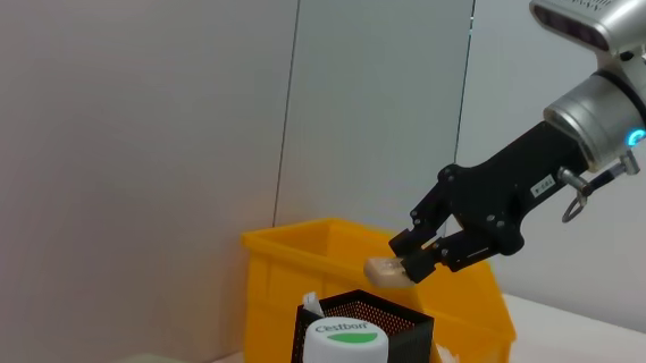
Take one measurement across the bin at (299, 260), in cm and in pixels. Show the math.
True size ≈ 22.8 cm
Opposite edges: (246, 290), (498, 290)
Apparent size = 498 - 246 = 252 px
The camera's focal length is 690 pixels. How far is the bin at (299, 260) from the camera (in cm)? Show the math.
Distance from the camera = focal length × true size / apparent size = 690 × 22.8 / 252 = 62.4 cm
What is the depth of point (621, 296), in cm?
90.5
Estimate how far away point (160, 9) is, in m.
0.532
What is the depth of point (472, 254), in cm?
48.7
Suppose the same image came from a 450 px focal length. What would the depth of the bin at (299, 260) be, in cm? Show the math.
Distance from the camera = focal length × true size / apparent size = 450 × 22.8 / 252 = 40.7 cm
